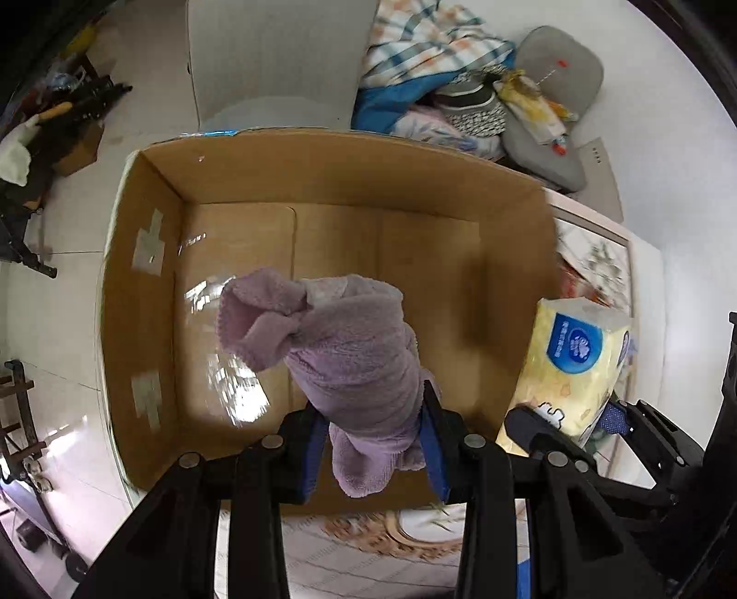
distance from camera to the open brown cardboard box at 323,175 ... 0.202 m
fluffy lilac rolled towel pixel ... 341,360
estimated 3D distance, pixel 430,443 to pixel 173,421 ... 0.244 m
